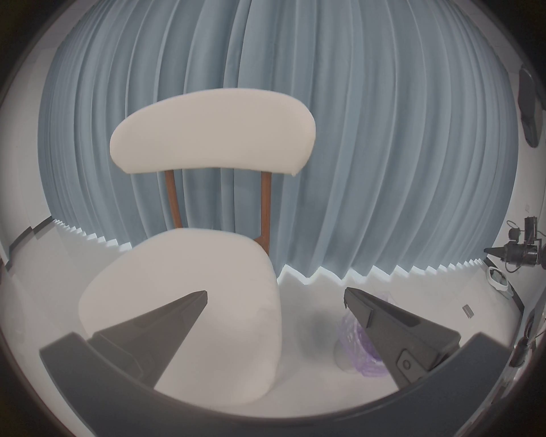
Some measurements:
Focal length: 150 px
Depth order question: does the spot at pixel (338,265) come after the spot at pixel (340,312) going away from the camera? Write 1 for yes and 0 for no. 1
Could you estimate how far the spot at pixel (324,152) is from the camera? 51.9 centimeters.
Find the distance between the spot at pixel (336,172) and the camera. 51.5 centimeters.
